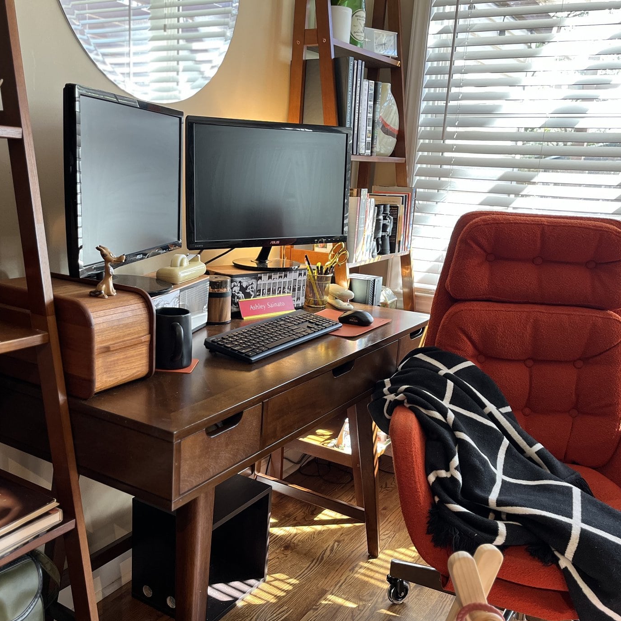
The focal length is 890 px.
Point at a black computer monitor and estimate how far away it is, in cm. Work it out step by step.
Pixel: (120, 181)
Opposite edges: (115, 94), (127, 284)
Size in pixels = √((127 - 115)² + (284 - 94)²) = 190 px
True size ≈ 37.9 cm
Distance from the camera = focal length · true size / size in pixels = 890 · 37.9 / 190 = 177.5 cm
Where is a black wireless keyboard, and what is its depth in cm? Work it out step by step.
Pixel: (271, 336)
Opposite edges: (207, 349), (339, 323)
Size in pixels = √((339 - 207)² + (349 - 323)²) = 135 px
True size ≈ 29.3 cm
Distance from the camera = focal length · true size / size in pixels = 890 · 29.3 / 135 = 193.2 cm
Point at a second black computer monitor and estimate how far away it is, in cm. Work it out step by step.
Pixel: (265, 186)
Opposite edges: (187, 185), (349, 186)
Size in pixels = √((349 - 187)² + (186 - 185)²) = 162 px
True size ≈ 40.3 cm
Distance from the camera = focal length · true size / size in pixels = 890 · 40.3 / 162 = 221.4 cm
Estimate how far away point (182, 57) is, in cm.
224.7
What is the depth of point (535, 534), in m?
1.691
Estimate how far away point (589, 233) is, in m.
2.116
